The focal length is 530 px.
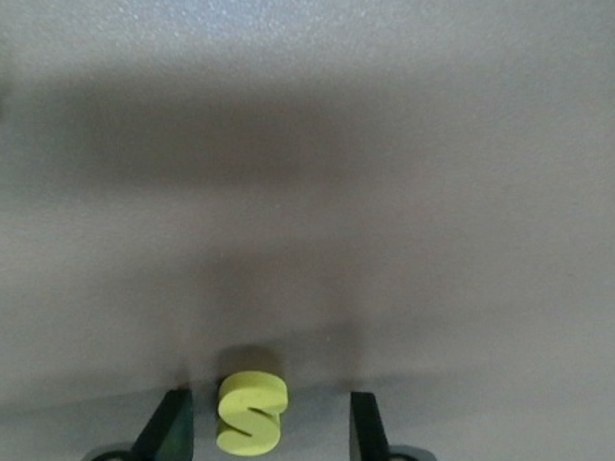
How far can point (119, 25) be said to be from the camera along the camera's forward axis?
0.121m

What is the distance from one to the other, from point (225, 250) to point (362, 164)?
0.043 m

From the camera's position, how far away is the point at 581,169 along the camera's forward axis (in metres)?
0.144

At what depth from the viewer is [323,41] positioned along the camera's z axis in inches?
4.99

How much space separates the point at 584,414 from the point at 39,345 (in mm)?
170

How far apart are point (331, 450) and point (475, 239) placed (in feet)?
0.263

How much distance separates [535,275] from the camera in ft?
0.501

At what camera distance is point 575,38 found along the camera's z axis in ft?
0.434

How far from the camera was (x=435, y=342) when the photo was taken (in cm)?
15.7

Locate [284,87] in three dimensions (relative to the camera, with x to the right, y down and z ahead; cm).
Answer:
(-0.6, -3.5, 12.9)

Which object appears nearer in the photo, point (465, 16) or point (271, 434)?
point (465, 16)

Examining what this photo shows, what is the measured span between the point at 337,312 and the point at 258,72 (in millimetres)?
69

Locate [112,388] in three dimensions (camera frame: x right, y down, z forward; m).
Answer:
(-0.057, 0.046, 0.151)

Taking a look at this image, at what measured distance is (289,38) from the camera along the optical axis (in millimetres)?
126

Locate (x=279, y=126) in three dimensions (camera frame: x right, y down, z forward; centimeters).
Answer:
(-0.7, -2.6, 13.2)

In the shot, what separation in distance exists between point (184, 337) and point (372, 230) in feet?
0.200

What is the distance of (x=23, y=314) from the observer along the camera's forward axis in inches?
5.57

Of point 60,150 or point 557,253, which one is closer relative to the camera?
point 60,150

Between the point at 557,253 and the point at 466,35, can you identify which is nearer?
the point at 466,35

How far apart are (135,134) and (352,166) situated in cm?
5.5

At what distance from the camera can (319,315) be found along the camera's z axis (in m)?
0.150
